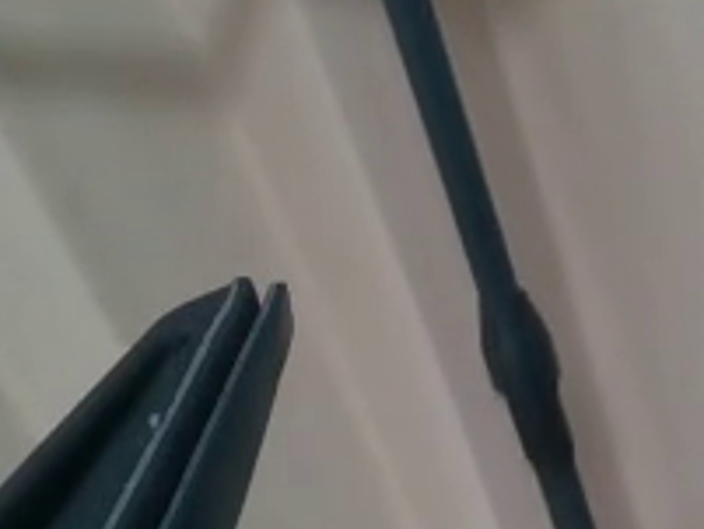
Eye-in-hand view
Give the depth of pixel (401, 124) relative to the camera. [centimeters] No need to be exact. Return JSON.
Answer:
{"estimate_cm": 68}
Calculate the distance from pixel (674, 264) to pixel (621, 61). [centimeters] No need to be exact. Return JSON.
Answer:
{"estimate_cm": 14}
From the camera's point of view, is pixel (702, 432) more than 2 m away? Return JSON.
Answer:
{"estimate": false}
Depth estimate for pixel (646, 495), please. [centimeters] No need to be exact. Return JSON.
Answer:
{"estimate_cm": 85}
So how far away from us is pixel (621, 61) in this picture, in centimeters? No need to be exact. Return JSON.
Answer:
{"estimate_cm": 67}
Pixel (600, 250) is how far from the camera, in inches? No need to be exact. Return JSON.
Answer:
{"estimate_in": 29}
